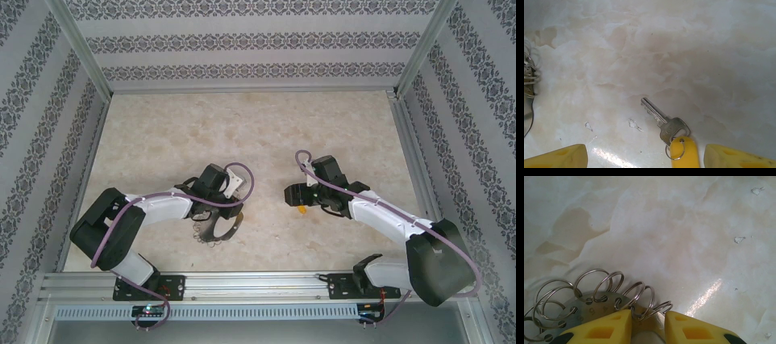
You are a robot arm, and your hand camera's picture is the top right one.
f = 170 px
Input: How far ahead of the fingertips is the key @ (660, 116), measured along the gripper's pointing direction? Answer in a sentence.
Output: The approach-axis offset between the TCP and the key @ (660, 116) is 59mm.
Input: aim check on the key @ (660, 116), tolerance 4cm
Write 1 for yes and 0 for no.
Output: 1
